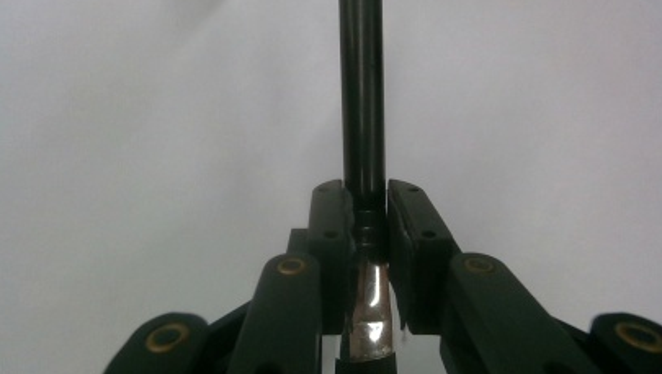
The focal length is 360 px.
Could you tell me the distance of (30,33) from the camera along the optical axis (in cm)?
14.5

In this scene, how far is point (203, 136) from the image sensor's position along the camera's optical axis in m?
0.147

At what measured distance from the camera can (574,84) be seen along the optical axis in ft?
0.596

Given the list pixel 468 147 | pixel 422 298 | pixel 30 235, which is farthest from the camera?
pixel 468 147

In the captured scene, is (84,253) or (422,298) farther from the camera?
(84,253)

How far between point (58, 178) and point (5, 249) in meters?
0.030

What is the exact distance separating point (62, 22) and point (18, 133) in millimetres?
51

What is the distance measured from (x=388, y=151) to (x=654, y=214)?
5.37 inches

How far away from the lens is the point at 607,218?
0.548ft

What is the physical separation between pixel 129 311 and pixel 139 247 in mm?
23

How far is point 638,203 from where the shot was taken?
171mm

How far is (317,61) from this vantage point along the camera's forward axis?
0.533 ft

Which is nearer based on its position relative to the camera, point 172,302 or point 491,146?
point 172,302

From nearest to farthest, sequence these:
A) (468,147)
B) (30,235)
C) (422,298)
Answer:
(422,298)
(30,235)
(468,147)

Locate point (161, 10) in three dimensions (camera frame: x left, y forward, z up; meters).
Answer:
(0.075, 0.156, 0.078)

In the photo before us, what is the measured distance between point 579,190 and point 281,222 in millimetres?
142

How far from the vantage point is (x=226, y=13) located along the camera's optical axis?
0.161 metres

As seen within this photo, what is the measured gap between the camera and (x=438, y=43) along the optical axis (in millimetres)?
175

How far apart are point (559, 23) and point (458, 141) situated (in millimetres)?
96

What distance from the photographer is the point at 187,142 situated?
0.145 metres

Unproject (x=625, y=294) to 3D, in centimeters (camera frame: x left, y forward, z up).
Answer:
(-13.4, 16.0, -4.9)

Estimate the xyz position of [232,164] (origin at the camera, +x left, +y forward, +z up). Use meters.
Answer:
(0.040, 0.146, 0.009)

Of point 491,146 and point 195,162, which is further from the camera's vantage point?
point 491,146
